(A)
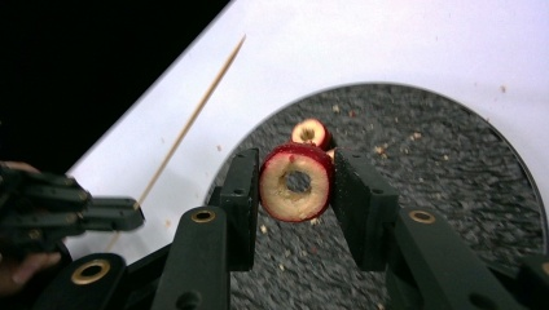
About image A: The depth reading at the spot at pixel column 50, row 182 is 23.0 cm.
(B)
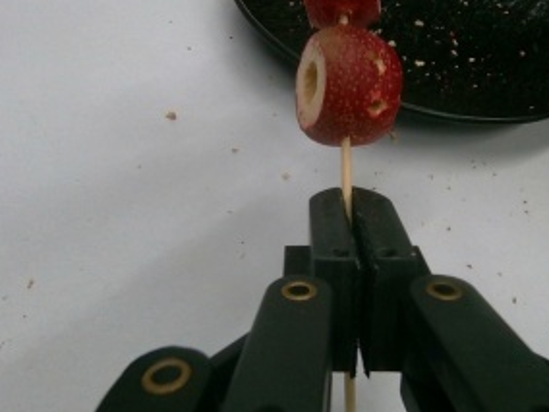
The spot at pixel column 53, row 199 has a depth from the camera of 15.0 cm.
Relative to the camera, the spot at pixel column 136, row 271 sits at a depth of 13.8 cm.
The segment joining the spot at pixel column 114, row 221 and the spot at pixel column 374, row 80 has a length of 10.2 cm.
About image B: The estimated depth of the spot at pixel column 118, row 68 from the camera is 19.2 cm.
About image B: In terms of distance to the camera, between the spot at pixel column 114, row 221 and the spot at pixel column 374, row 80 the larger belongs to the spot at pixel column 114, row 221.
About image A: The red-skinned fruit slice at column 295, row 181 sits 21.6 cm from the camera.
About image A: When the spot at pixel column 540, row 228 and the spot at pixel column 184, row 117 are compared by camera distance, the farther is the spot at pixel column 184, row 117.
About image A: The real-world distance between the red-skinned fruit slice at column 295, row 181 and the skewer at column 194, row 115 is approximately 20.3 cm.
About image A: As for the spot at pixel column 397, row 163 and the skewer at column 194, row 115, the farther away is the skewer at column 194, row 115.
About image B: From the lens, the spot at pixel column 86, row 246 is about 14.2 cm away.
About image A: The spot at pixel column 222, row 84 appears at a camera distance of 37.5 cm.
